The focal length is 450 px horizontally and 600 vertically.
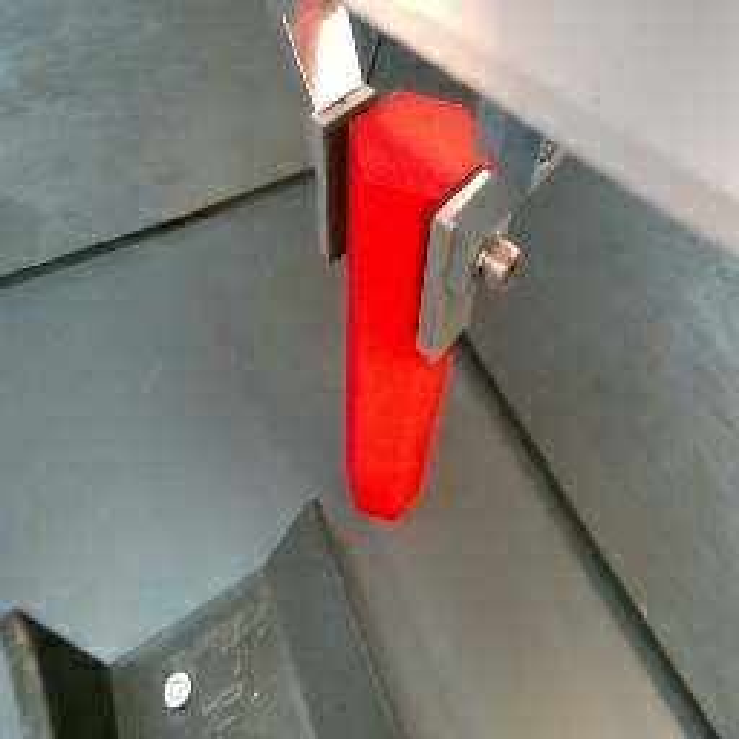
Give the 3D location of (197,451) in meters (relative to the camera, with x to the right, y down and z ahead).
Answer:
(-0.089, 0.032, 0.247)

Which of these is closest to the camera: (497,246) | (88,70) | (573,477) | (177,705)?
(497,246)

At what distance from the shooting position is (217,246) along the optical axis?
32.0 centimetres

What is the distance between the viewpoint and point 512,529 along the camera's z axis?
0.769 feet

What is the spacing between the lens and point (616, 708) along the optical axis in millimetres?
198

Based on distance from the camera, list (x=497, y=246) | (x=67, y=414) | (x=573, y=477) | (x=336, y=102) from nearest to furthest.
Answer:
(x=497, y=246)
(x=336, y=102)
(x=573, y=477)
(x=67, y=414)

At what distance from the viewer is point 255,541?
226 millimetres

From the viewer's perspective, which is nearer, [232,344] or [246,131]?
[232,344]

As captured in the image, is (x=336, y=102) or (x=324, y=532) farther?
(x=324, y=532)

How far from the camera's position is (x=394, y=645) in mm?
207

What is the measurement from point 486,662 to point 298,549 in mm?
94

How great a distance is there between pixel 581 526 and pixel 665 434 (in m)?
0.054

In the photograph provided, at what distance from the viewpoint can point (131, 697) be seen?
0.187 metres

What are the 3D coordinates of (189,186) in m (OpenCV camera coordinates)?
(-0.123, -0.100, 0.322)

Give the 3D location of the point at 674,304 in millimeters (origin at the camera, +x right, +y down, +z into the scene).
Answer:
(150, -25, 214)

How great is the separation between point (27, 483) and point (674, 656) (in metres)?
0.320

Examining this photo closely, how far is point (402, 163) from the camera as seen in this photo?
0.403 ft

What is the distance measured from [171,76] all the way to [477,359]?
25.1 cm

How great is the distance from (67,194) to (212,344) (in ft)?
0.417

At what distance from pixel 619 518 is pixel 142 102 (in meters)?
0.344

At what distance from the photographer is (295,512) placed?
0.234m

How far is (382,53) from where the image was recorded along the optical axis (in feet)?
1.147

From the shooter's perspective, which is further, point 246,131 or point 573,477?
point 246,131
